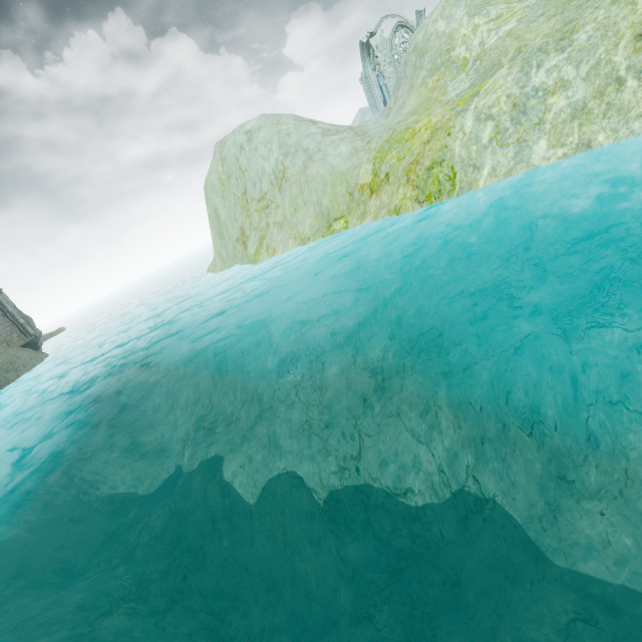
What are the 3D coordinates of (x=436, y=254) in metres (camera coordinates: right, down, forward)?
(4.24, -2.44, 11.73)

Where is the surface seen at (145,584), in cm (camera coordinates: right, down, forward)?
(-637, 958, 1168)

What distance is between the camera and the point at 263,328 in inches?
659

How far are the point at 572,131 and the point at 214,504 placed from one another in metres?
18.1

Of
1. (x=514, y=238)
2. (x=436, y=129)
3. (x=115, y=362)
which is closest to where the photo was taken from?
(x=514, y=238)

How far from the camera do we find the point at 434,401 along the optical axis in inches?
382

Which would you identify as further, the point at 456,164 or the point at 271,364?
the point at 271,364

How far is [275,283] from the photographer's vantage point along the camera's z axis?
1770 centimetres

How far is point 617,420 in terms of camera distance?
6219 mm

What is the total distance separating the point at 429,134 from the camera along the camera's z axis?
13.2 meters

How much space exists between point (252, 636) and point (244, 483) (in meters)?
4.64

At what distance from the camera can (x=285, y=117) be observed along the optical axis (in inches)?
816

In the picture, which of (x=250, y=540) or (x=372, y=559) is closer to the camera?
(x=372, y=559)

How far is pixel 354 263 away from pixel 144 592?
588 inches

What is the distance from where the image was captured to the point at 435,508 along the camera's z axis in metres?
9.69

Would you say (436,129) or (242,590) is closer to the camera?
(242,590)

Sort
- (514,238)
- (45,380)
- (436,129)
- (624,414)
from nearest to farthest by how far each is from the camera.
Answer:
(624,414) < (514,238) < (436,129) < (45,380)

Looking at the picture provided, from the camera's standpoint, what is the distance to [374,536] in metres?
10.7

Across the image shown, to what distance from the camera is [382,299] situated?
12.7 metres

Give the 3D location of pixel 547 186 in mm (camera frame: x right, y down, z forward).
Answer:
(6876, -4101, 9758)

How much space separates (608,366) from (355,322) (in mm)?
8347

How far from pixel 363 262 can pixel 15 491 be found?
65.7 ft

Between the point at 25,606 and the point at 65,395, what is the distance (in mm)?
18079
